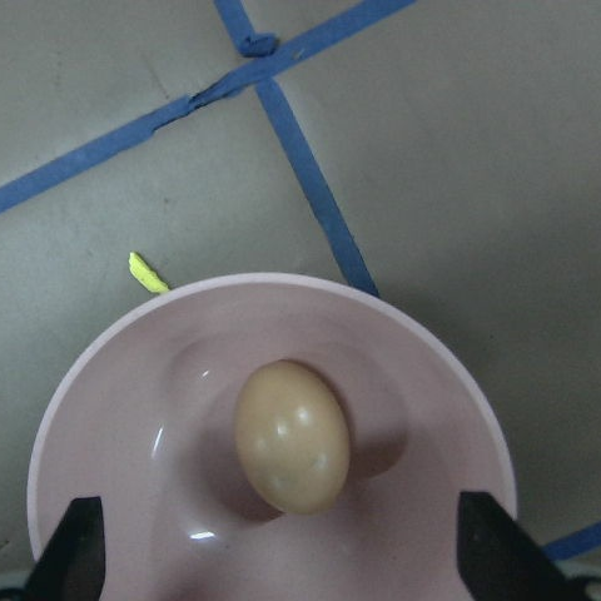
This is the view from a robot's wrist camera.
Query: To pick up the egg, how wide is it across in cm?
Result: 4.1 centimeters
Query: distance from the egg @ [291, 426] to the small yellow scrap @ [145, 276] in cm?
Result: 7.7 centimeters
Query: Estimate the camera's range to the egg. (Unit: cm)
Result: 20.3 centimeters
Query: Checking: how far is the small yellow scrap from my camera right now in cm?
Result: 21.8 centimeters
